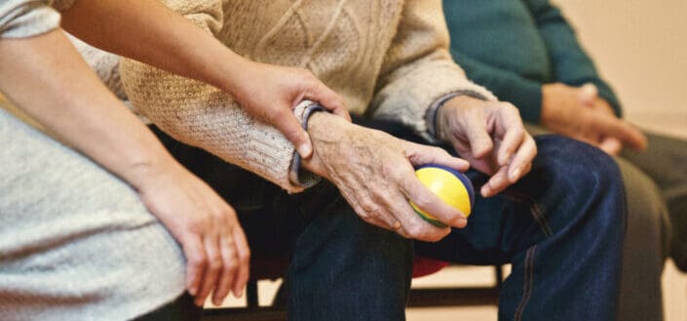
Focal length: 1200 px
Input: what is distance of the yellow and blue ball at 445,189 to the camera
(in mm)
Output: 1083 mm
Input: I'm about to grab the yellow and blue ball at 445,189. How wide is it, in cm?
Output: 6.2 cm
